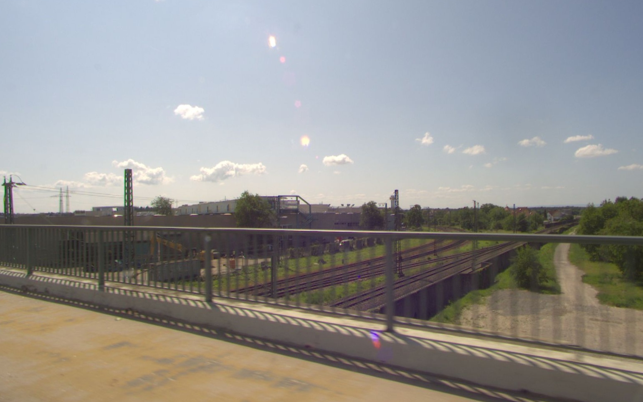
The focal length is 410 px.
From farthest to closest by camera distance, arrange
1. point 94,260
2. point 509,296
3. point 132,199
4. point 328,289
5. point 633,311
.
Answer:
point 328,289, point 509,296, point 633,311, point 132,199, point 94,260

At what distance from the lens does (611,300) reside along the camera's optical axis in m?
40.5

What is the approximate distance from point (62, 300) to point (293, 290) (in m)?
46.2

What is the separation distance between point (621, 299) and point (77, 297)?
50378 mm

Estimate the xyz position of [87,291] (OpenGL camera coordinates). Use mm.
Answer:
(-3589, -1337, -6391)

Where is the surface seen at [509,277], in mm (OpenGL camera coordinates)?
(26743, -10449, -57209)

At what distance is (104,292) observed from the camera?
613 cm

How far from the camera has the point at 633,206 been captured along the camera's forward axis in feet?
238

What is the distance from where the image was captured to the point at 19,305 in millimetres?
6290

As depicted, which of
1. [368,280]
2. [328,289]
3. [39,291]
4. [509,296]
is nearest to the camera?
[39,291]

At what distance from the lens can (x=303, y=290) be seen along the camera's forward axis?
48008 mm

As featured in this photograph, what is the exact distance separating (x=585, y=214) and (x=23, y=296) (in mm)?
87413

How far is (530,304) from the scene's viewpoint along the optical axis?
4060 centimetres

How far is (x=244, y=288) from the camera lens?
5312 centimetres

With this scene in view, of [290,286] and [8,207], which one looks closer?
[8,207]

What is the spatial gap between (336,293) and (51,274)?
4208 cm

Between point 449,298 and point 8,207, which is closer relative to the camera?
point 8,207

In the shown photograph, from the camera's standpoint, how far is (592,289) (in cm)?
4841

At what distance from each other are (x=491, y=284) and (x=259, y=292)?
103 ft

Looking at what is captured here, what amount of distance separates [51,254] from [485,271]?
174ft

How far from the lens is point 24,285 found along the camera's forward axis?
7.61m

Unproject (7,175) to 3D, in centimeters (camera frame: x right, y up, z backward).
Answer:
(-2992, 233, -4022)
